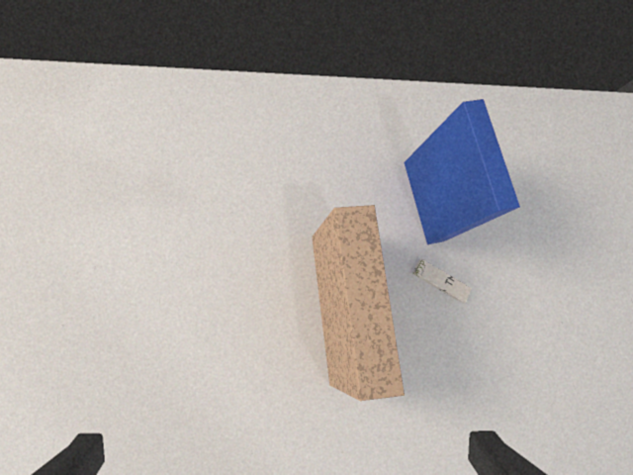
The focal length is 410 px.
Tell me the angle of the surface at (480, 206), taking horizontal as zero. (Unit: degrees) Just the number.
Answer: 90
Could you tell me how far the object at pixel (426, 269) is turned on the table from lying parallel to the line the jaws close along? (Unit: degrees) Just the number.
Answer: 31
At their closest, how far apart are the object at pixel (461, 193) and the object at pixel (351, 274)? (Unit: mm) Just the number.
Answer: 84
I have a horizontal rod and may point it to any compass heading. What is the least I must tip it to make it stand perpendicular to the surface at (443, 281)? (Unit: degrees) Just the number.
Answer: 89
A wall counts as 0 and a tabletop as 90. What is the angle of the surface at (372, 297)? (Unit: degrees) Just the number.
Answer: 90
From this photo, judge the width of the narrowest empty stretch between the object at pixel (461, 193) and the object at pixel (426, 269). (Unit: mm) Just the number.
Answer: 18
